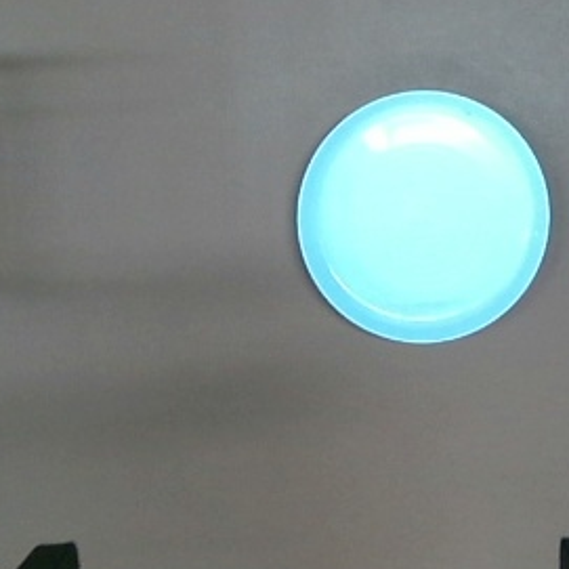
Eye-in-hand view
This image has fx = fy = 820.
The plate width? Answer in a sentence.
The physical width of the plate comes out to 18.5 centimeters.
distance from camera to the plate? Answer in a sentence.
The distance between the lens and the plate is 60.7 centimeters.
